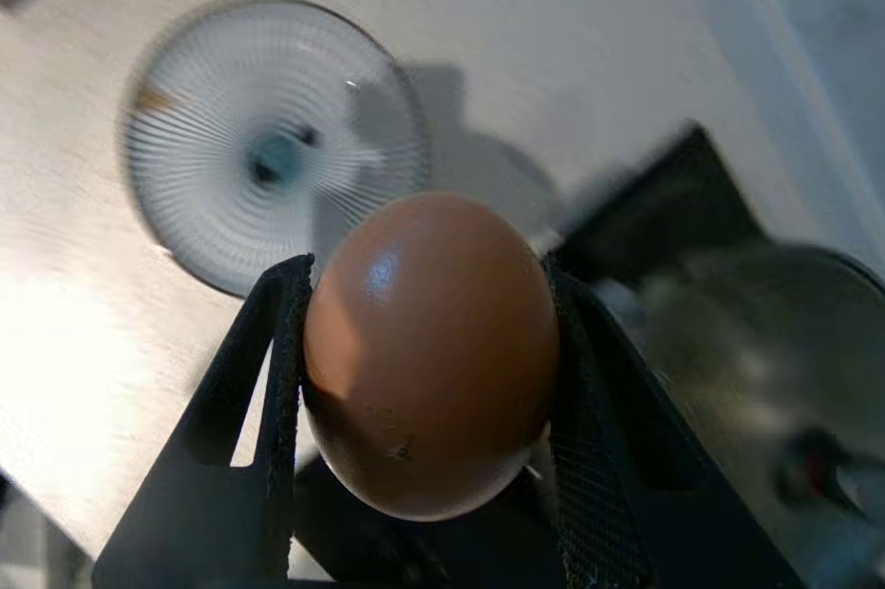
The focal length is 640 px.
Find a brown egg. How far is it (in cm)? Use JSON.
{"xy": [433, 328], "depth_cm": 9.0}
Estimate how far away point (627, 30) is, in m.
0.447
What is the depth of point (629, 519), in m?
0.071
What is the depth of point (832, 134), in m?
0.467
